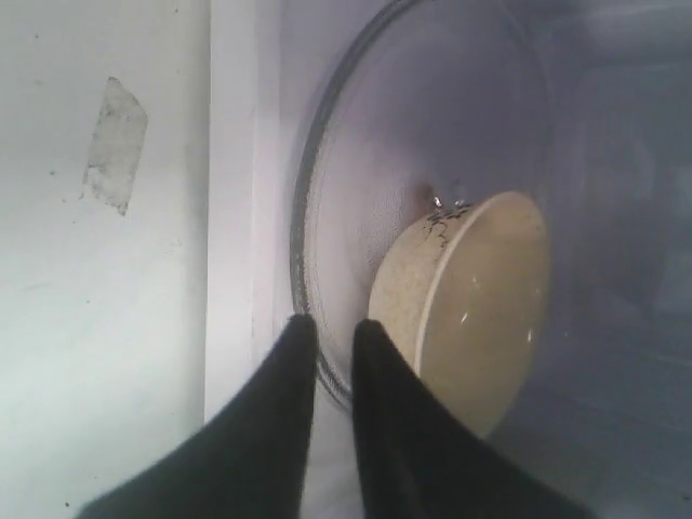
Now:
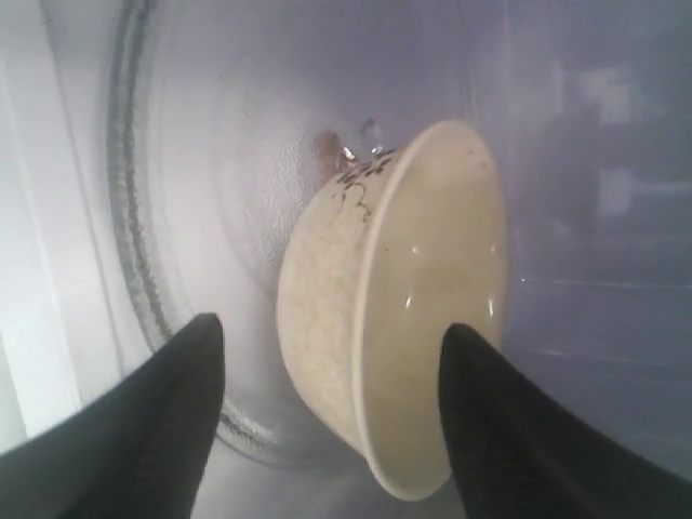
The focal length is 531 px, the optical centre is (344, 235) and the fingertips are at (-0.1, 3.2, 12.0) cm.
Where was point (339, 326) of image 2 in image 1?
[414, 309]
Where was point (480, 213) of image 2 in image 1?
[531, 263]
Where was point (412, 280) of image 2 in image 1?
[469, 302]
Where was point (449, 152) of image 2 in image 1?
[512, 214]
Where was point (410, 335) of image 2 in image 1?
[460, 342]
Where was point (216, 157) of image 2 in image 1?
[350, 188]
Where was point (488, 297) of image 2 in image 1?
[528, 329]
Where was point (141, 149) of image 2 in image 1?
[315, 177]
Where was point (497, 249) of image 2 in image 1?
[541, 292]
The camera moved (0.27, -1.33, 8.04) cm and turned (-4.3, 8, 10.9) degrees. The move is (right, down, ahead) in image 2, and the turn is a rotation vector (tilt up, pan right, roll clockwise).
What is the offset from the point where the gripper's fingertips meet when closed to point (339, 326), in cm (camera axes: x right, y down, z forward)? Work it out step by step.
In image 1: (414, 309)
Lens distortion: small
With the camera's turn undone = (414, 309) rotated by (4.3, -8, -10.9) degrees = (348, 261)
Parallax in y = 261 - 326 = -65 px
Pixels from centre = 261 - 235 = 26 px
Depth = (focal length * move down - pixels from centre * move ahead) / parallax = (531 * (-1.33) - 26 * 8.04) / (-65) = (-706.23 - 209.04) / (-65) = -915.27 / (-65) = 14.1 cm
Right of the camera = (x - centre x) * depth / focal length = (339 - 344) * 14.1 / 531 = -0.1 cm
Down from the camera = (y - centre y) * depth / focal length = (326 - 235) * 14.1 / 531 = 2.4 cm
From the fingertips = (right, down, depth) - fingertips = (-0.1, 2.4, 14.1) - (-0.1, 3.2, 12.0) = (0.0, -0.8, 2.1) cm
Between the fingers? no
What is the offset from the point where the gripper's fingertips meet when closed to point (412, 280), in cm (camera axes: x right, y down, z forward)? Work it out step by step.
In image 1: (469, 302)
Lens distortion: small
With the camera's turn undone = (469, 302) rotated by (4.3, -8, -10.9) degrees = (399, 244)
Parallax in y = 244 - 280 = -36 px
Pixels from centre = 244 - 235 = 9 px
Depth = (focal length * move down - pixels from centre * move ahead) / parallax = (531 * (-1.33) - 9 * 8.04) / (-36) = (-706.23 - 72.36) / (-36) = -778.59 / (-36) = 21.6 cm
Right of the camera = (x - centre x) * depth / focal length = (412 - 344) * 21.6 / 531 = 2.8 cm
Down from the camera = (y - centre y) * depth / focal length = (280 - 235) * 21.6 / 531 = 1.8 cm
From the fingertips = (right, down, depth) - fingertips = (2.8, 1.8, 21.6) - (-0.1, 3.2, 12.0) = (2.9, -1.4, 9.6) cm
Between the fingers? no
